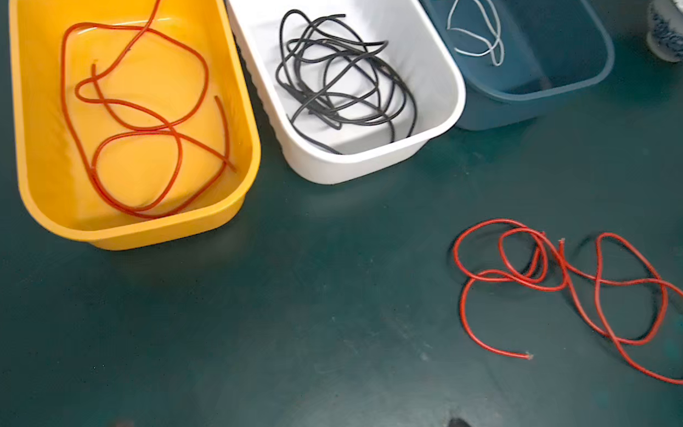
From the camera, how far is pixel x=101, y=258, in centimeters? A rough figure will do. 27
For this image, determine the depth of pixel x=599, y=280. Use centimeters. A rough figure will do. 38
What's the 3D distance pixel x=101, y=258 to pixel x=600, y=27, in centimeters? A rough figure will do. 49
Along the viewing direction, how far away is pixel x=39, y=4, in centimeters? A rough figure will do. 28
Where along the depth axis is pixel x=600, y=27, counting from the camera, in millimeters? 401
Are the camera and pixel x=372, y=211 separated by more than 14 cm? Yes
